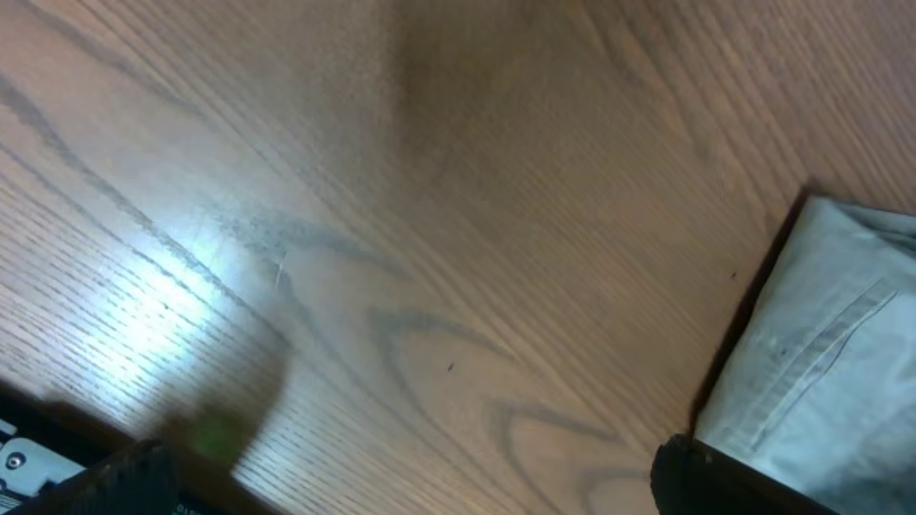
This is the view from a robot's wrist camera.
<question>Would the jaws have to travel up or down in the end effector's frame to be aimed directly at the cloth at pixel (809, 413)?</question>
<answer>down</answer>
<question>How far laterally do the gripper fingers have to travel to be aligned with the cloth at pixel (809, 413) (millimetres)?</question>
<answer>269mm right</answer>
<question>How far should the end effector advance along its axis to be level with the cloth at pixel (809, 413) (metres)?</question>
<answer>0.200m</answer>
